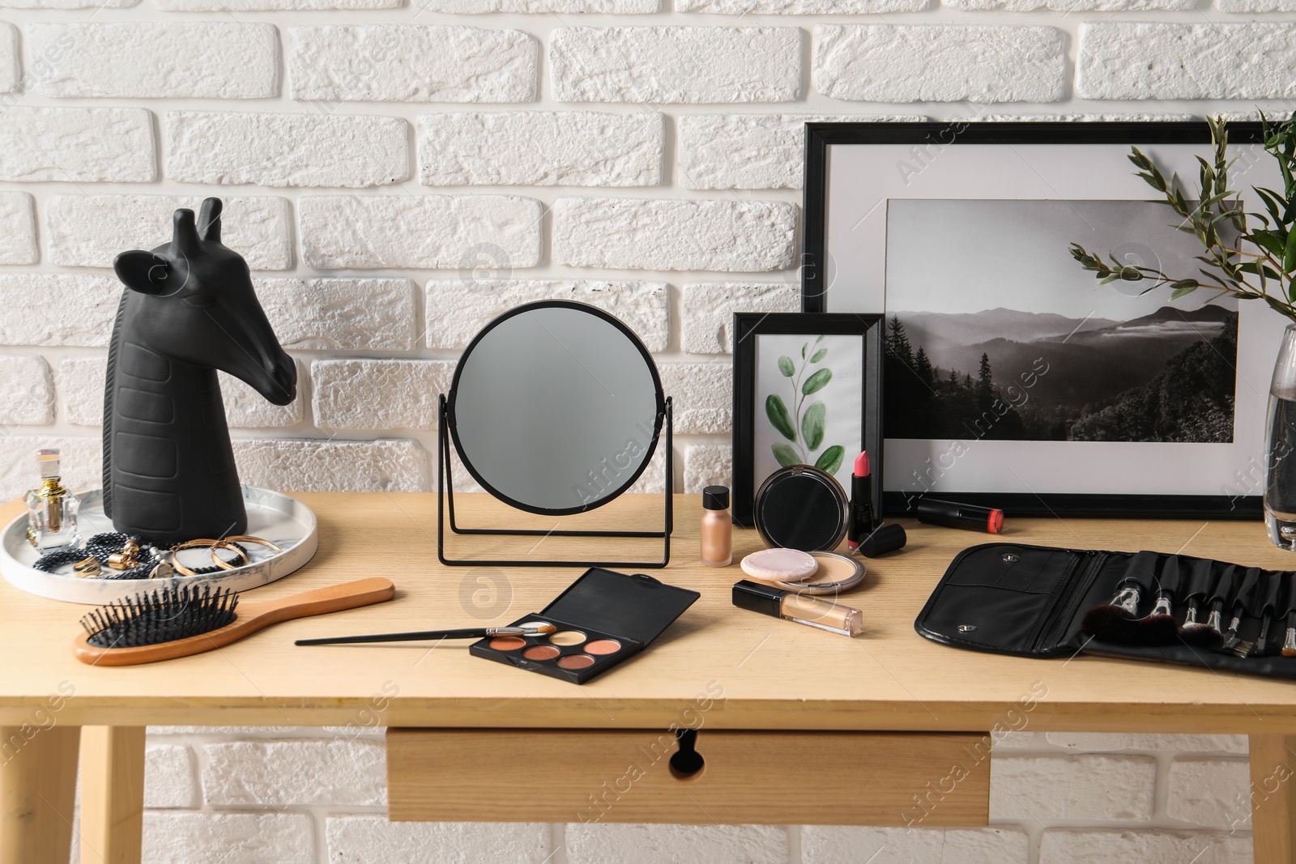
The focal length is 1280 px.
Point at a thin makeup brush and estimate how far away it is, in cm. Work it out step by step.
Position in the image: (428, 634)
Edges: (296, 641), (555, 628)
Apparent size = sqrt((555 - 296)^2 + (641 - 628)^2) = 259 px
Physical size: about 17.3 cm
Distance = focal length * physical size / apparent size = 1280 * 17.3 / 259 = 85.5 cm
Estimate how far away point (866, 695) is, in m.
0.78
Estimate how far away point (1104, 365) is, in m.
1.08
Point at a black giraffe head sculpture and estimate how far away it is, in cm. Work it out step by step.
Position in the image: (181, 385)
Edges: (166, 543), (207, 198)
Apparent size = sqrt((207 - 166)^2 + (543 - 198)^2) = 347 px
Physical size: about 26.0 cm
Distance = focal length * physical size / apparent size = 1280 * 26.0 / 347 = 95.9 cm
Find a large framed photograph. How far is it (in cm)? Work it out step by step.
Position in the image: (1043, 320)
Edges: (807, 138), (1261, 483)
Apparent size = sqrt((1261 - 807)^2 + (483 - 138)^2) = 570 px
Physical size: about 48.3 cm
Distance = focal length * physical size / apparent size = 1280 * 48.3 / 570 = 108.5 cm
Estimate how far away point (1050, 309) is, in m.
1.08
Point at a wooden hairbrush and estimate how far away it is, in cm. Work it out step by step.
Position in the image: (202, 619)
Edges: (73, 643), (394, 589)
Apparent size = sqrt((394 - 73)^2 + (643 - 589)^2) = 326 px
Physical size: about 21.6 cm
Distance = focal length * physical size / apparent size = 1280 * 21.6 / 326 = 84.8 cm
